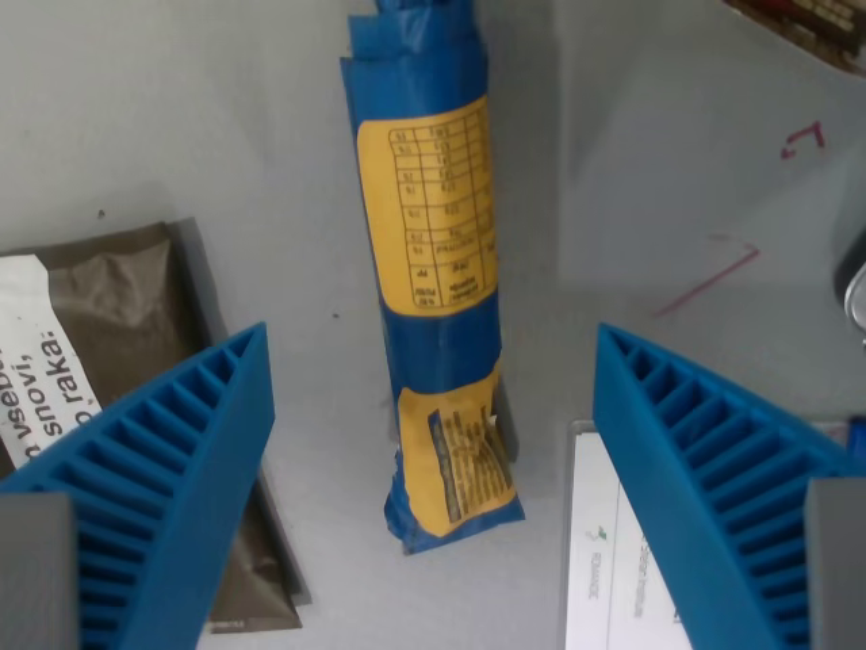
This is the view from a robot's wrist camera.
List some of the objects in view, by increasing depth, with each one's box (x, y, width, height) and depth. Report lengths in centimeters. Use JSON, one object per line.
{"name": "blue and yellow wrapper", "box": [342, 0, 182, 554], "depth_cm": 18.1}
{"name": "brown packet", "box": [11, 223, 289, 409], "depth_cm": 23.1}

